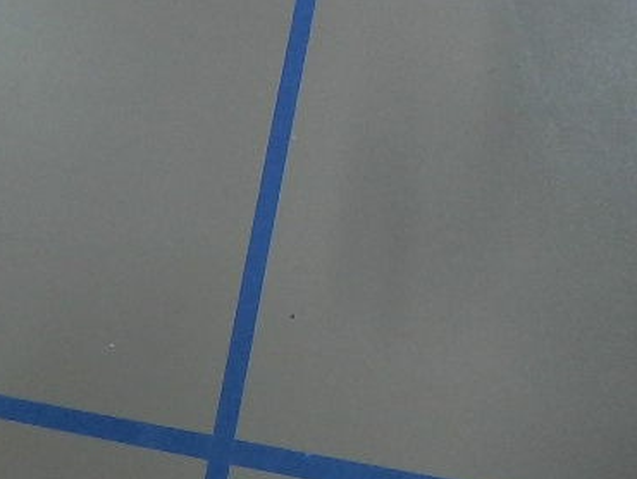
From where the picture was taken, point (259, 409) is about 0.331 meters away.
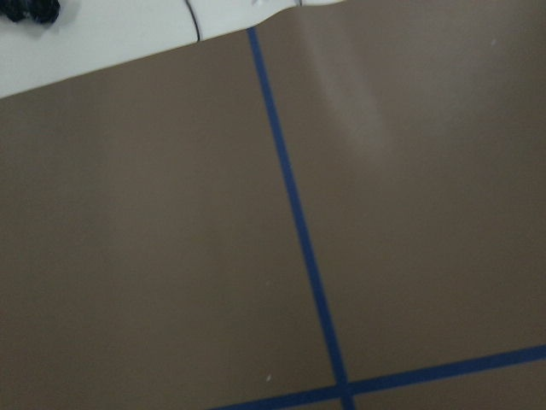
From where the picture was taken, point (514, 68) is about 0.371 meters away.
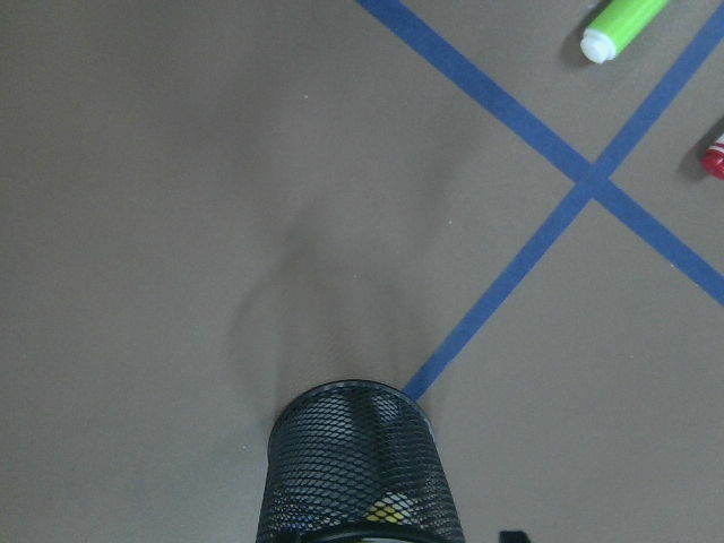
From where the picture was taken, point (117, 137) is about 0.209 meters away.
